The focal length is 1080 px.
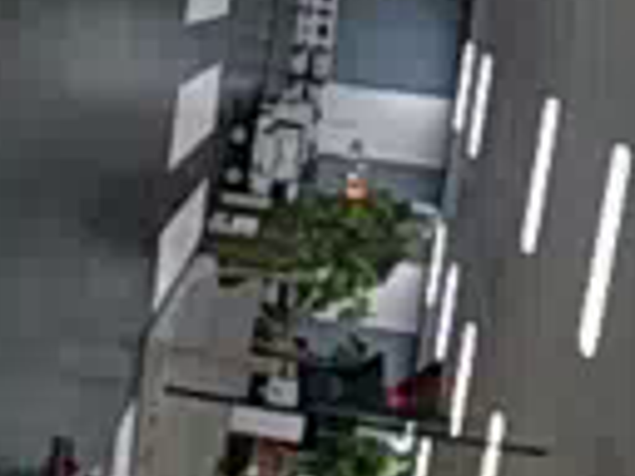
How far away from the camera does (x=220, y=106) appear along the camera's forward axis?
28.225 feet

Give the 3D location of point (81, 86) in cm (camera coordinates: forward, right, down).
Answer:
(425.3, -95.6, -61.1)

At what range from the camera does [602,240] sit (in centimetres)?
643.3

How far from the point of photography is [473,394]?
1013.2cm

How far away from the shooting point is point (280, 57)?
1228.7 centimetres

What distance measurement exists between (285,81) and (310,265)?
4.277 metres

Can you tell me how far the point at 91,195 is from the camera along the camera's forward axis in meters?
4.737

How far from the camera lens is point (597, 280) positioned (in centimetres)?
641.7

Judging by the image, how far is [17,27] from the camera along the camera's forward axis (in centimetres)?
335.3

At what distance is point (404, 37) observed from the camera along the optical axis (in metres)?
12.638

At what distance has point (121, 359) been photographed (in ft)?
19.751

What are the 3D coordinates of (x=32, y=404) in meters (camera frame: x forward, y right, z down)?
(4.262, -1.136, 0.655)

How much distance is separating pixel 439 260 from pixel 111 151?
25.663 ft

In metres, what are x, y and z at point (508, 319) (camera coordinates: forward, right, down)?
(9.114, 1.551, 0.658)
